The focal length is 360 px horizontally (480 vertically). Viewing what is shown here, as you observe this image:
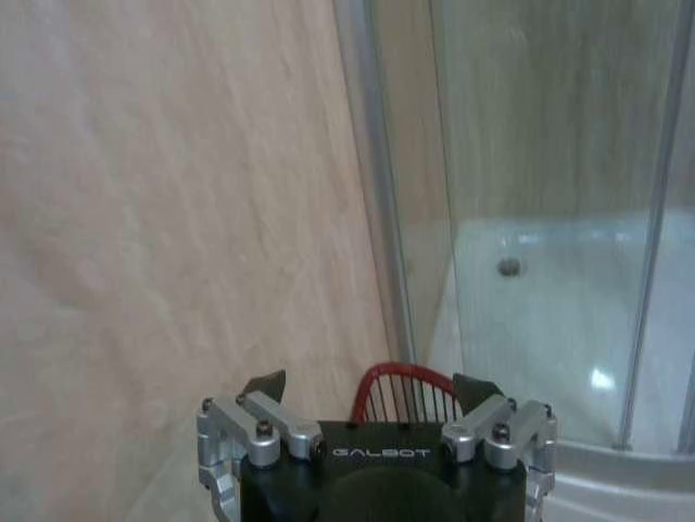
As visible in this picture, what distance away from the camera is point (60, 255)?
196mm

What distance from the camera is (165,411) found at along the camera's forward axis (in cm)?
25.5

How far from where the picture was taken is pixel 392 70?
0.522 metres

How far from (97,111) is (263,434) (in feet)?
0.596

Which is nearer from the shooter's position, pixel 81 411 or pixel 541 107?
pixel 81 411

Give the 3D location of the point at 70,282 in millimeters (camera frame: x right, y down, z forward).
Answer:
(-157, 7, 201)

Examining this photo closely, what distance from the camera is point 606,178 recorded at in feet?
1.536

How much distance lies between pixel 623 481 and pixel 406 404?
37.8cm

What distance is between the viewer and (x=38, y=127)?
0.187 metres

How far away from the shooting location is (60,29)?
0.195 m

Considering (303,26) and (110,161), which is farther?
(303,26)

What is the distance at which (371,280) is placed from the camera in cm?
58.2

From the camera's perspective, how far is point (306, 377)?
41.9 centimetres

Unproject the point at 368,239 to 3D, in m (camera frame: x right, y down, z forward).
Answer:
(0.031, -0.031, 0.571)

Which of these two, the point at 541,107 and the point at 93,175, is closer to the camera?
the point at 93,175

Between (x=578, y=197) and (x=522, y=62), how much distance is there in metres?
0.159

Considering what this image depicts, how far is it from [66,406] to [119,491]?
0.057 m
